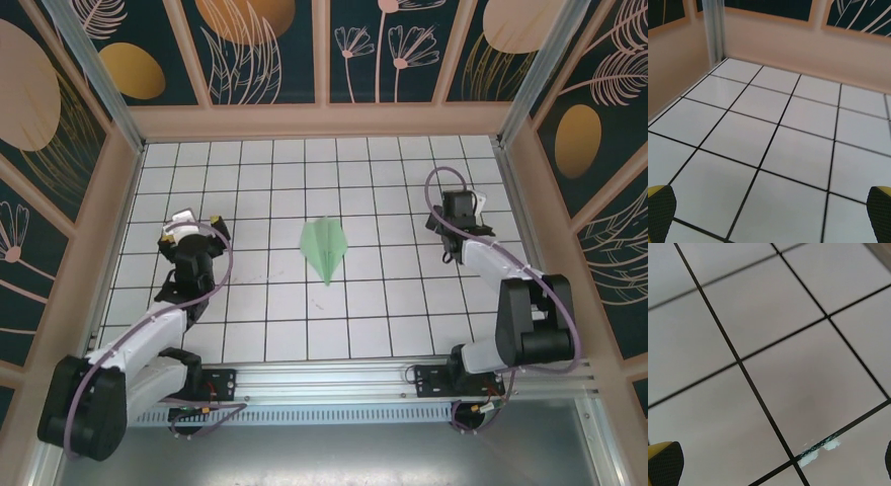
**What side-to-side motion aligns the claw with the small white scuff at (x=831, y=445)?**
1.6 inches to the right.

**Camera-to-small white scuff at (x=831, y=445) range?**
7.0 inches.

